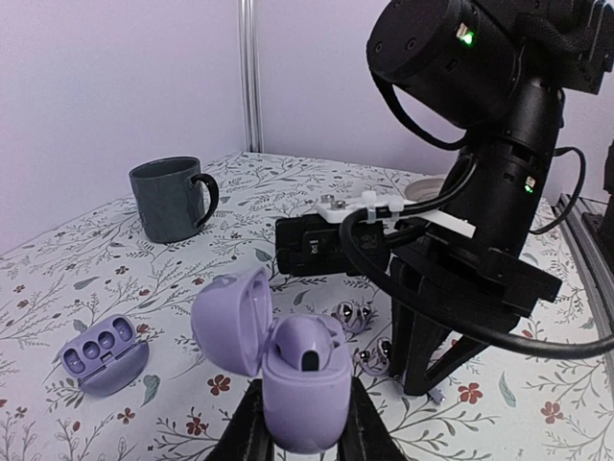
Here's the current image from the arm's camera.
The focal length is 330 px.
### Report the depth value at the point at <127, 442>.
Approximately 150 millimeters

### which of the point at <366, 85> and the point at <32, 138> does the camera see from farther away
The point at <366, 85>

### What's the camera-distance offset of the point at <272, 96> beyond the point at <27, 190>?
Approximately 384 millimeters

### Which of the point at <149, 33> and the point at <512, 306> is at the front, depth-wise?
The point at <512, 306>

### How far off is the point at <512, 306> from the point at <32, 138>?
Approximately 590 millimeters

